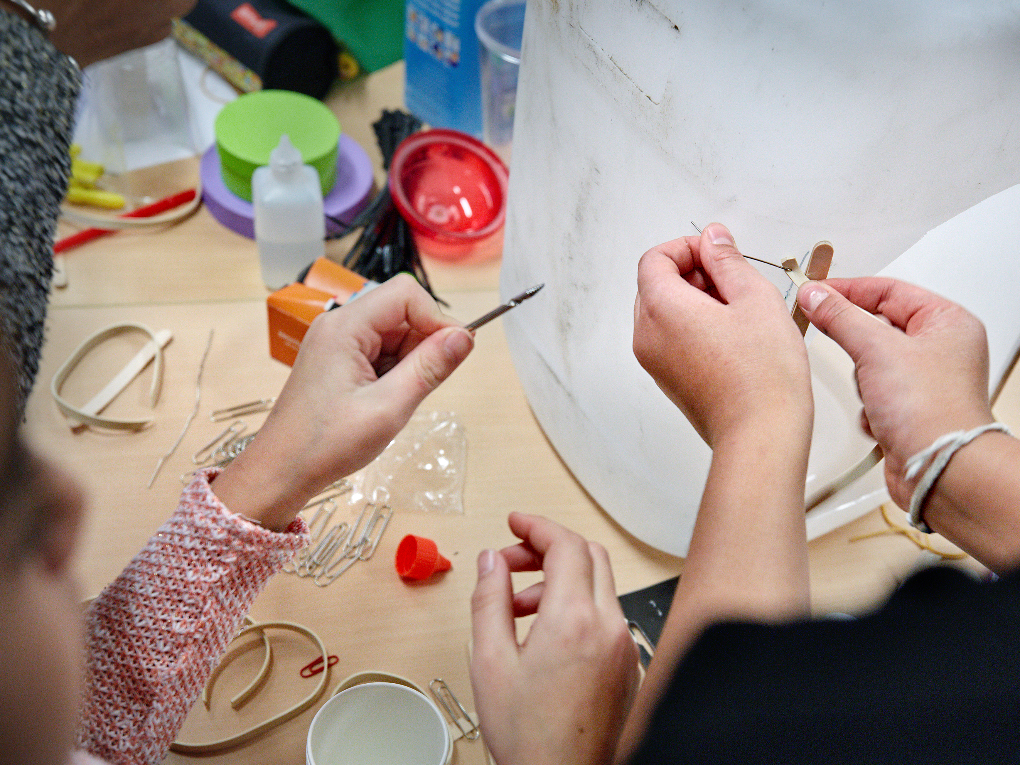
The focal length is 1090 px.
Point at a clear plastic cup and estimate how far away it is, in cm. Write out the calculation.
Location: (138, 117)
Opposite edges: (132, 199), (142, 48)
Size in the image = sqrt((142 - 132)^2 + (199 - 48)^2) = 151 px
Actual size: about 12.2 cm
Distance from the camera = focal length * actual size / size in the image = 1090 * 12.2 / 151 = 88.1 cm
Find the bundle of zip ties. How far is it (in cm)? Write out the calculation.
Location: (385, 218)
Opposite edges: (385, 281), (391, 111)
Size in the image = sqrt((391 - 385)^2 + (281 - 111)^2) = 170 px
Actual size: about 12.9 cm
Distance from the camera = focal length * actual size / size in the image = 1090 * 12.9 / 170 = 82.7 cm
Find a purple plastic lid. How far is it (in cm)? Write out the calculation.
Location: (332, 205)
Opposite edges: (204, 199), (374, 184)
Size in the image = sqrt((374 - 204)^2 + (199 - 184)^2) = 171 px
Actual size: about 13.4 cm
Distance from the camera = focal length * actual size / size in the image = 1090 * 13.4 / 171 = 85.4 cm
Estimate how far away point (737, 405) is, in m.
0.512
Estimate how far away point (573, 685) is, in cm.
48.2
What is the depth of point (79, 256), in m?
0.805
